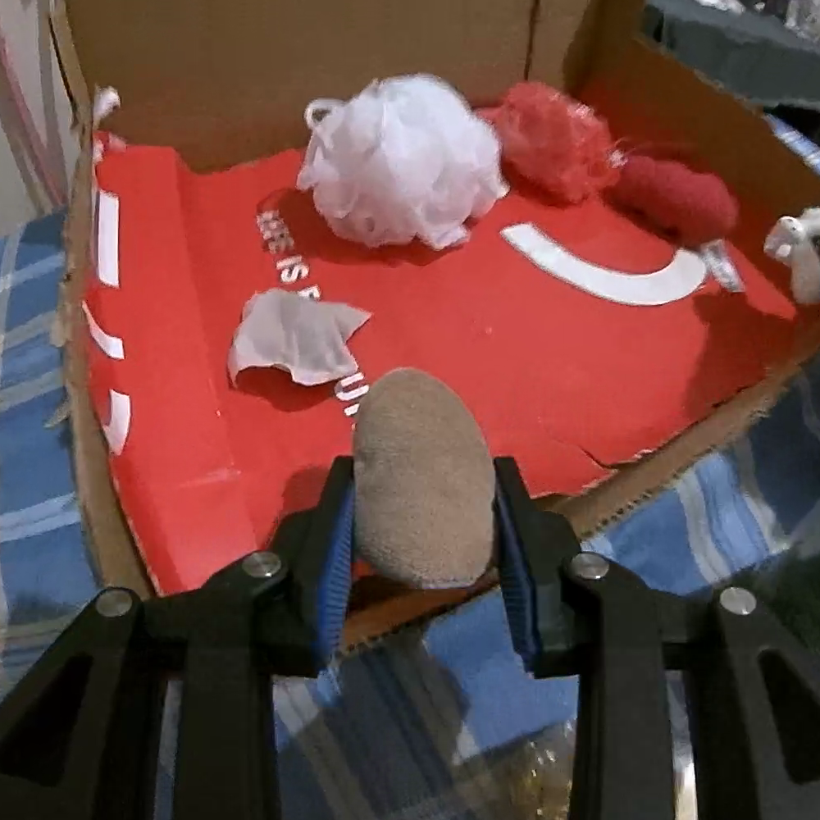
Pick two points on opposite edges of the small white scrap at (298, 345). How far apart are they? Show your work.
True size ≈ 4.5 cm
Edge pixels: (236, 331), (354, 359)
Size in pixels = √((354 - 236)² + (359 - 331)²) = 121 px
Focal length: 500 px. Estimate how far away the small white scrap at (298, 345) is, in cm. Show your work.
Depth = focal length × true size / size in pixels = 500 × 4.5 / 121 = 18.6 cm
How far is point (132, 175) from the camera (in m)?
0.213
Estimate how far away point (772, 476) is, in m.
0.176
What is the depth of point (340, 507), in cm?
9.5
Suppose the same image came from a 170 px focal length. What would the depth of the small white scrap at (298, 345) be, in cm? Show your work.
Depth = focal length × true size / size in pixels = 170 × 4.5 / 121 = 6.3 cm
